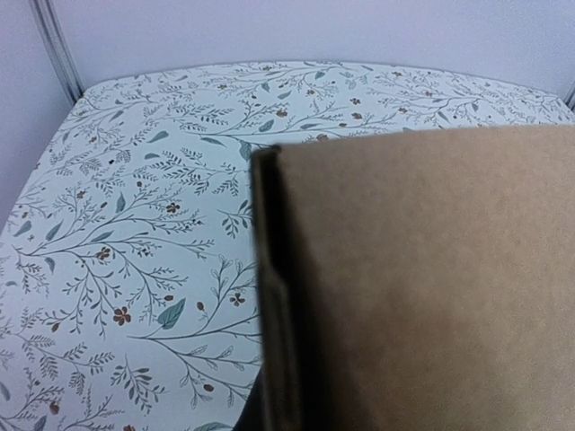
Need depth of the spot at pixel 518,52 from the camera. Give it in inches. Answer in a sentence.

The camera is separated from the spot at pixel 518,52 by 18.5 in.

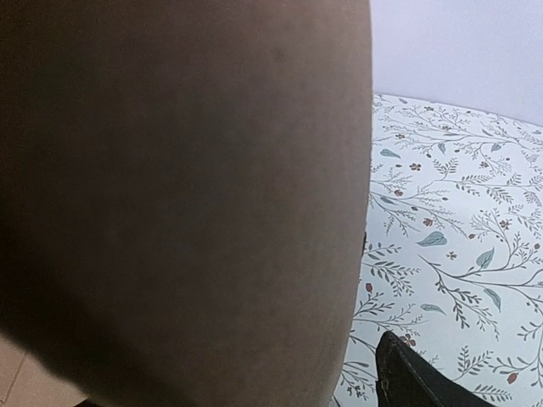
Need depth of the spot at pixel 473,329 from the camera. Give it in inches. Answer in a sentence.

The camera is separated from the spot at pixel 473,329 by 7.4 in.

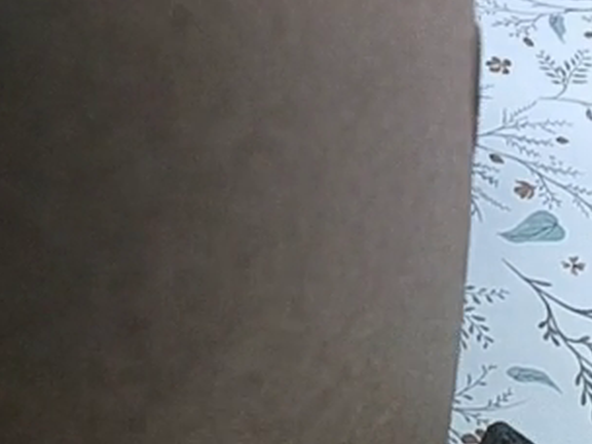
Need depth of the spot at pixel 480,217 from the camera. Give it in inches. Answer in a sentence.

The camera is separated from the spot at pixel 480,217 by 12.6 in.

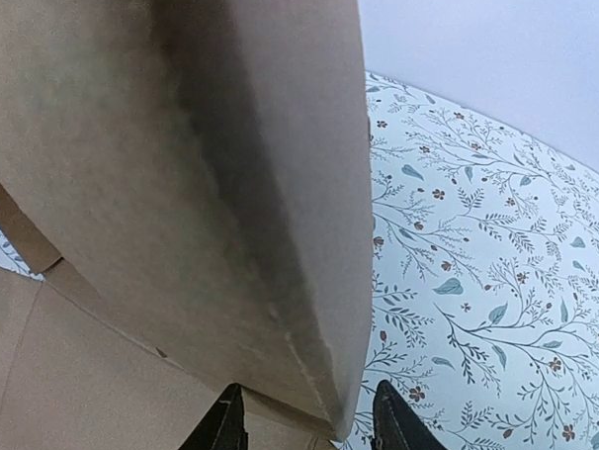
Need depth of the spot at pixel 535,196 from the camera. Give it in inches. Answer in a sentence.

The camera is separated from the spot at pixel 535,196 by 15.4 in.

